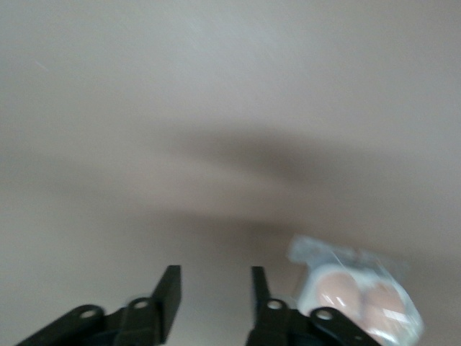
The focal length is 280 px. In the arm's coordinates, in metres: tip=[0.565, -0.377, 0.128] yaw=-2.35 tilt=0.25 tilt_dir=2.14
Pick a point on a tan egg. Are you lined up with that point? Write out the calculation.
Tan egg: pixel (338, 292)
Where the gripper would land: (229, 192)
Offset right in the image ≈ 0.110 m
Offset up in the image ≈ -0.088 m
Image right, in the arm's axes = (cos(yaw), sin(yaw)) = (cos(-2.35), sin(-2.35)) = (-0.703, -0.711)
Image up, in the arm's axes = (-sin(yaw), cos(yaw)) = (0.711, -0.703)
Move = offset right × image right + offset up × image up = 0.110 × (-0.703, -0.711) + (-0.088) × (0.711, -0.703) = (-0.140, -0.016) m
New position = tip + move = (0.565, -0.377) + (-0.140, -0.016) = (0.425, -0.393) m
Length of the move = √((-0.140)² + (-0.016)²) = 0.141 m
Lined up (within 0.02 m)? 0.141 ≥ 0.02, so no
